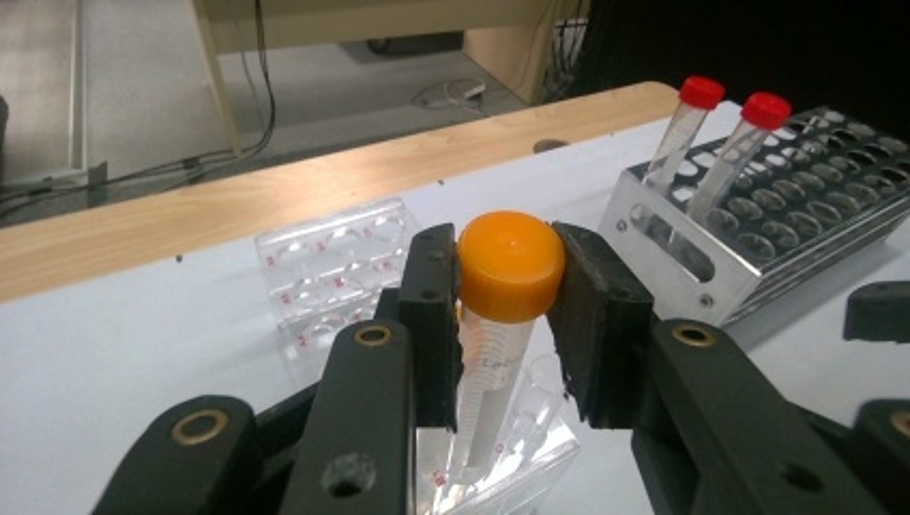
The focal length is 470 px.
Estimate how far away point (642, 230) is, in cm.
29.8
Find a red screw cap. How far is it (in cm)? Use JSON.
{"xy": [767, 110], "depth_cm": 23.9}
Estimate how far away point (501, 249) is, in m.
0.100
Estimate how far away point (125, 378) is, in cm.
24.3
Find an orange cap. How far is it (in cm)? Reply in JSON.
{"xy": [509, 245], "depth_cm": 10.1}
